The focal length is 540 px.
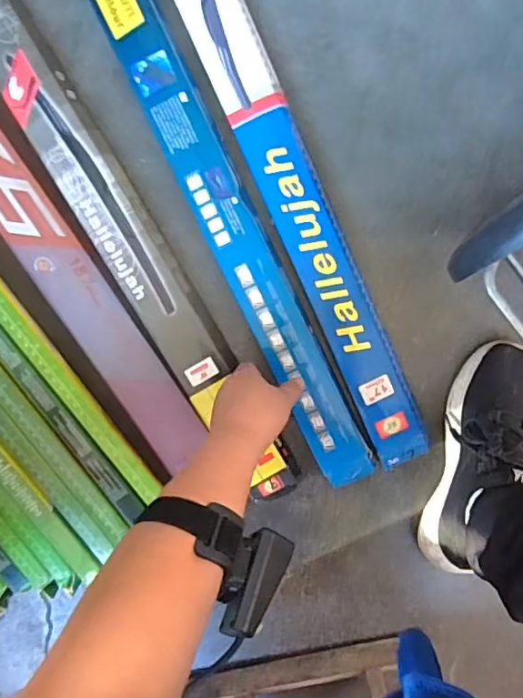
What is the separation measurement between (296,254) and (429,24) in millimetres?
263

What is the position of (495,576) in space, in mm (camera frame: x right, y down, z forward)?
(193, 188, 414)

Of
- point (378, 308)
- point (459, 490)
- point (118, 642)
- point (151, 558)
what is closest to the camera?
point (118, 642)

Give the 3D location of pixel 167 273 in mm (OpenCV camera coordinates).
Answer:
(-90, -71, 545)

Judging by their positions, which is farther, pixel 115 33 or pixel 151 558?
pixel 115 33

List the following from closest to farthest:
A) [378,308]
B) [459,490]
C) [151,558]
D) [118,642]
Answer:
[118,642], [151,558], [459,490], [378,308]

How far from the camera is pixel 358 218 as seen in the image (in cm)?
55.8

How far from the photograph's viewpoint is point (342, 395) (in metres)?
0.550

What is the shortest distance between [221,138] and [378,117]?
16.1 centimetres

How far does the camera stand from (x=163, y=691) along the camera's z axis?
0.839 ft

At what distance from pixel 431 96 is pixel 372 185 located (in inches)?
4.14

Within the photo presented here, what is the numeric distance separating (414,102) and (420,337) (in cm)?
23.6

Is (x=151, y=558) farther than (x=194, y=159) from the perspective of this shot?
No

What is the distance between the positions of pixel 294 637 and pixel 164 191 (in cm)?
50.1

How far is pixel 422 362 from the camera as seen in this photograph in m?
0.562

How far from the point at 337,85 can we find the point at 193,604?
1.628 ft

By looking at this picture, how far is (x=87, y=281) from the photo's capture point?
53.9cm

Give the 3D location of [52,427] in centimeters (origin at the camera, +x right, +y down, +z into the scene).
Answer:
(-19.8, 7.7, 52.8)

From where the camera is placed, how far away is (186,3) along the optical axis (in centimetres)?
53.2

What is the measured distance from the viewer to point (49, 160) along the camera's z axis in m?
0.539

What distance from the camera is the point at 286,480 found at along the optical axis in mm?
554

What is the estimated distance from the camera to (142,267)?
544 millimetres

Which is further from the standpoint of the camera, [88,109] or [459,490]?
[88,109]
